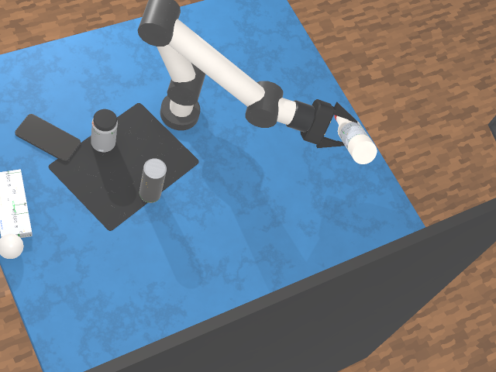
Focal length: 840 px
**Question:** Compute the norm of the vector from the surface at column 34, row 141 to the bottle at column 356, row 140.
**Answer:** Looks like 0.78 meters.

**Question:** Tell me the distance from the camera to the bottle at column 356, row 140.
**Answer:** Its depth is about 1.98 meters.

**Question:** Between the box at column 13, row 205 and the can at column 153, row 180, what's the distance?
**Answer:** My estimate is 0.33 meters.

**Question:** Could you estimate how far the box at column 13, row 205 is from the camera?
**Answer:** I'd estimate 1.94 meters.

